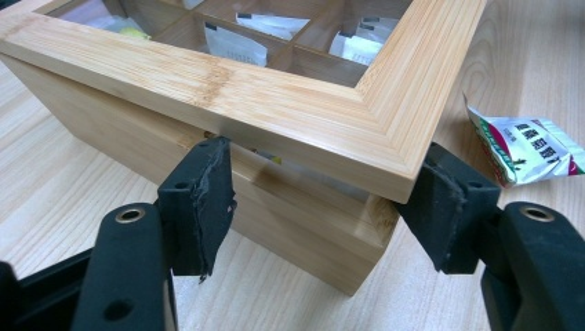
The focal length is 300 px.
<question>depth from camera for the point at (60, 57)
Answer in inches.</question>
<answer>About 4.9 in from the camera.</answer>
<question>how much deeper in the frame is the point at (491, 119) than the point at (362, 95)
Answer in inches.</question>
<answer>Close to 5.3 in.</answer>
<question>How far does the point at (438, 233) lie from the point of view of this shot in inches?</question>
<answer>It's roughly 3.1 in from the lens.</answer>
